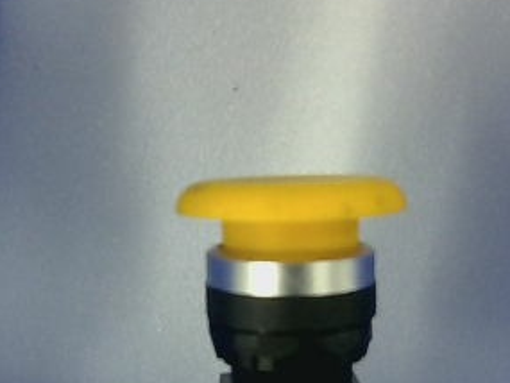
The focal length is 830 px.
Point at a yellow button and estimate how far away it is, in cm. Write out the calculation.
Location: (292, 219)
Edge pixels: (291, 178), (291, 260)
Size in pixels = 260 - 178 = 82 px
Real size: about 1.3 cm
Depth = focal length * real size / size in pixels = 830 * 1.3 / 82 = 13.2 cm
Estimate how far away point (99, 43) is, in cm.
21.6
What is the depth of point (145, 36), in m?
0.22
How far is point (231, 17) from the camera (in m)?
0.22
